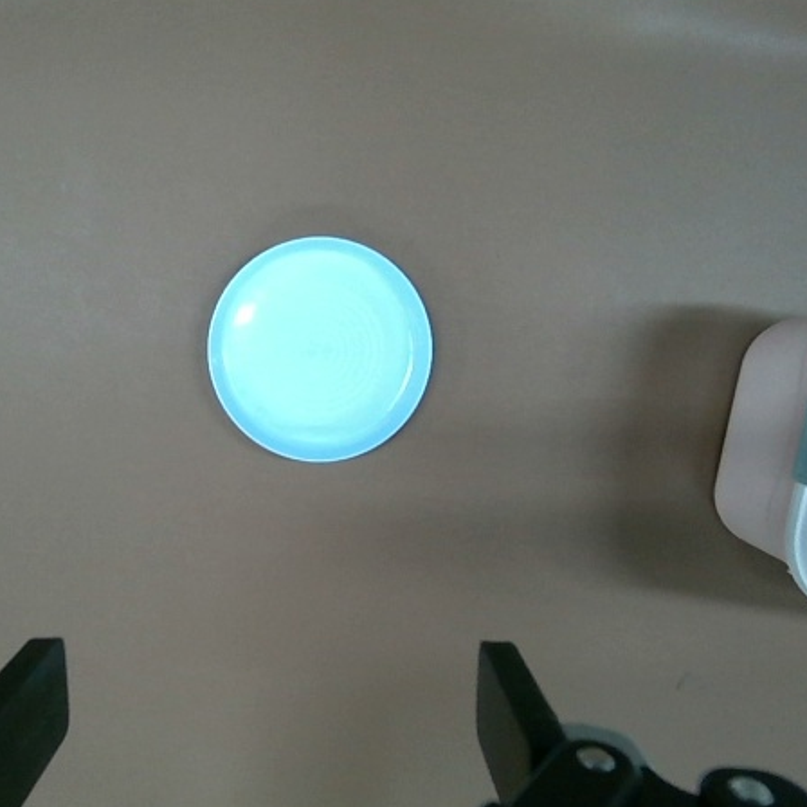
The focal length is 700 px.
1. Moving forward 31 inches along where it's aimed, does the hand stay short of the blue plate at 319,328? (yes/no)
No
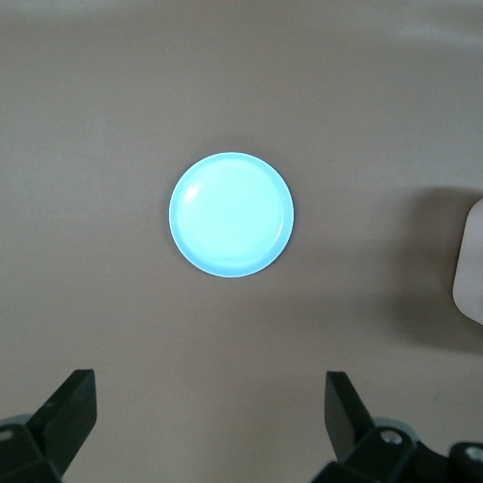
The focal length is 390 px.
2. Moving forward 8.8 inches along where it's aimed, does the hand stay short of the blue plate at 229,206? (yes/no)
Yes
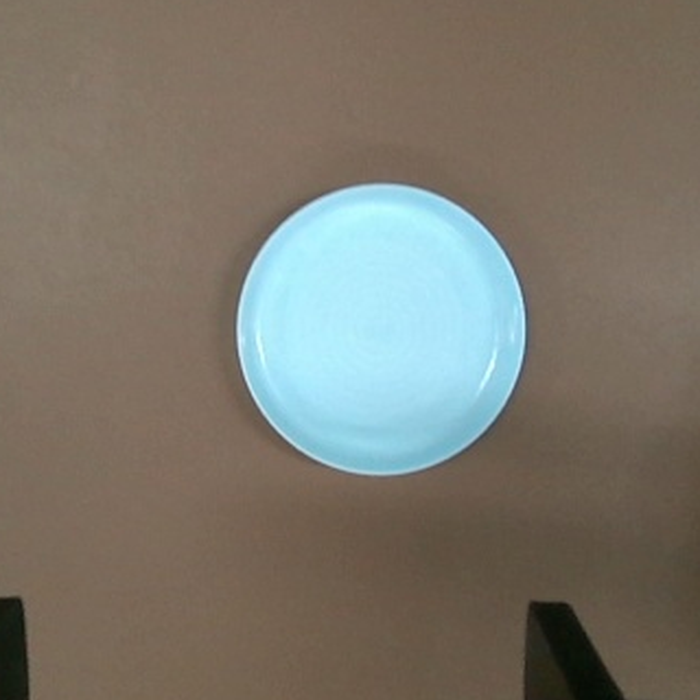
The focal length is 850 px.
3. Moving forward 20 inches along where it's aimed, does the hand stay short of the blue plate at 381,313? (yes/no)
No
